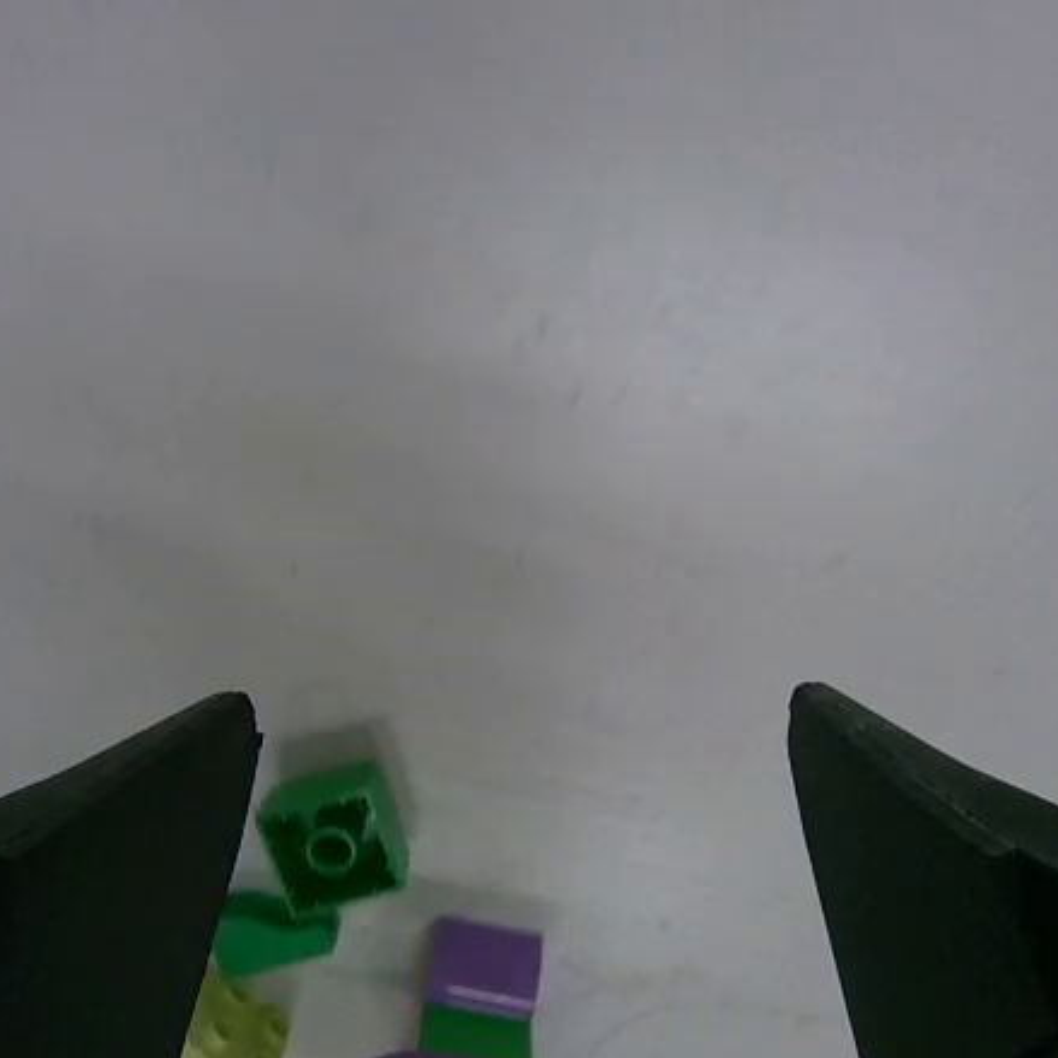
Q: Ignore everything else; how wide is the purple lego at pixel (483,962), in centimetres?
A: Close to 3.1 centimetres.
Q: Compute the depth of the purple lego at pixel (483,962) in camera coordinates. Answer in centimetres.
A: Maybe 27.6 centimetres.
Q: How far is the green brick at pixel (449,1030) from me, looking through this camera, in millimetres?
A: The green brick at pixel (449,1030) sits about 260 millimetres away.
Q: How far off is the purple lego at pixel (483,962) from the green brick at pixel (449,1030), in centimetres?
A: That's roughly 2.2 centimetres.
